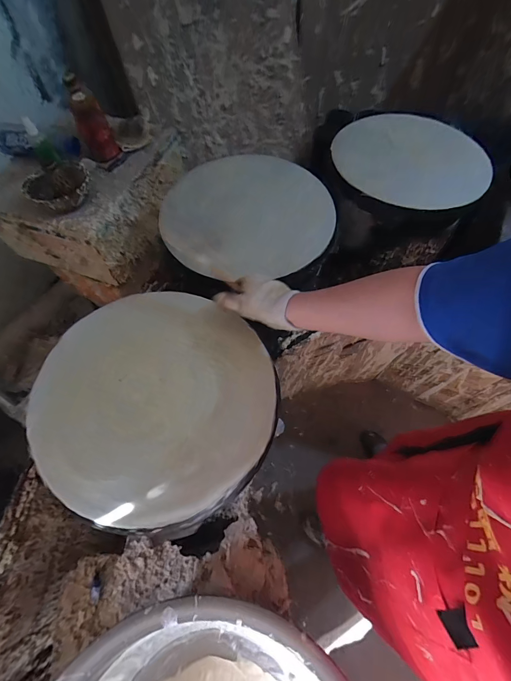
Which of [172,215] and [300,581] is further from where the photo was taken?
[300,581]

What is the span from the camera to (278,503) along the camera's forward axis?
4.115ft

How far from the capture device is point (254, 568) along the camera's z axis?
623 millimetres

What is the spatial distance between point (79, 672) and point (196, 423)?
1.211ft

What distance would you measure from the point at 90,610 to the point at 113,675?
0.370ft

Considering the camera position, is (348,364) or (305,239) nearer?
(305,239)

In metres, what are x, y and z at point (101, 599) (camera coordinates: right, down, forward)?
(-0.294, 0.493, 0.622)

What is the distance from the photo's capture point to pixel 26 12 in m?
1.081

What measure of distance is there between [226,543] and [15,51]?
5.108ft

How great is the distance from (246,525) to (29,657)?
52.4 cm

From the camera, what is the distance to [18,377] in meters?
1.323

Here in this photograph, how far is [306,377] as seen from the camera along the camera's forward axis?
1196 mm

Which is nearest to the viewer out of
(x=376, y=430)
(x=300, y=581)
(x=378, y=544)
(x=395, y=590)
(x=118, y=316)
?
(x=395, y=590)

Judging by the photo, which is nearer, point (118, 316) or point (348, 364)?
point (118, 316)

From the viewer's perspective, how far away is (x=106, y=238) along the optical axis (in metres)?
0.776

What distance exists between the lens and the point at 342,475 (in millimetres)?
646

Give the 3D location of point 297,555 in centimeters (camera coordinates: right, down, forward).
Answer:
(14.9, 75.5, 114.4)

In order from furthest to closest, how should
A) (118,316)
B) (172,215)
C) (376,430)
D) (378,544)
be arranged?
1. (376,430)
2. (172,215)
3. (118,316)
4. (378,544)

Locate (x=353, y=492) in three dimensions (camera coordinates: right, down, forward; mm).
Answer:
(176, 275, 589)

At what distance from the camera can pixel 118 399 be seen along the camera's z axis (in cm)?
51.9

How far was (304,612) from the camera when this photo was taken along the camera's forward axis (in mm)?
1072

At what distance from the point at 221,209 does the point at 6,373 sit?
3.954 feet

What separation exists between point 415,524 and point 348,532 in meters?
0.234
